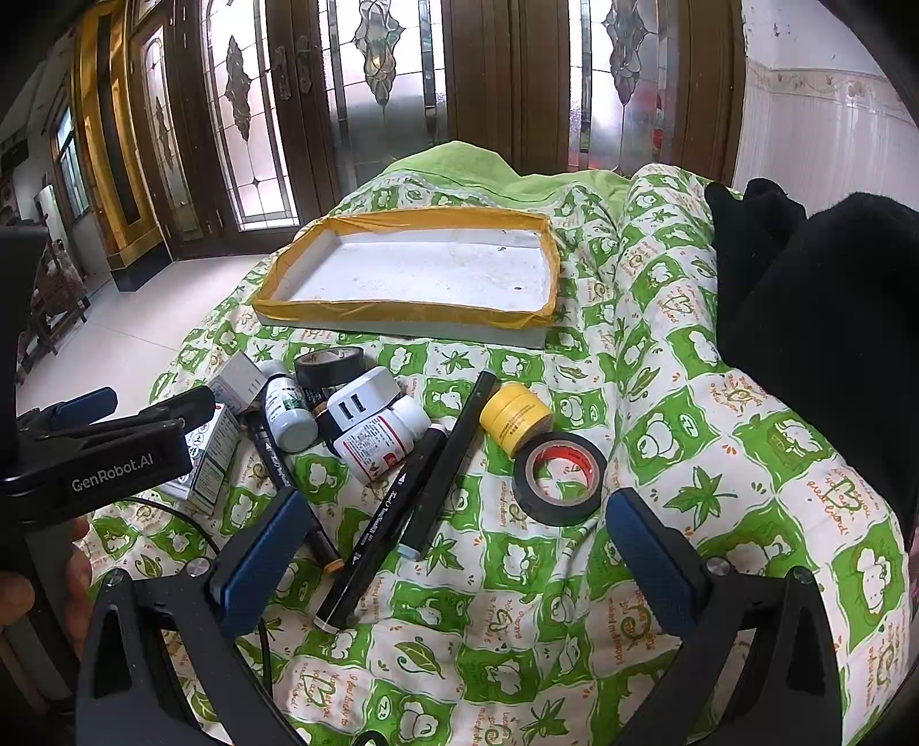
Slicing the image top to bottom at a point between the black tape roll at pixel x=329, y=368 and the yellow tape roll at pixel x=516, y=416, would the black tape roll at pixel x=329, y=368 be in the left or right half?

Left.

Does moving the black tape roll at pixel x=329, y=368 leftward, as the camera sees it, eat into the gap between it and the red core?

No.

Suppose a hand passes sideways just in front of the lens, blocking the white USB charger later than the red core. From which side, right or left, did it enter?

Right.

If the white USB charger were exchanged with the yellow tape roll at pixel x=516, y=416, would the white USB charger have to travel leftward in the camera's view?

No.

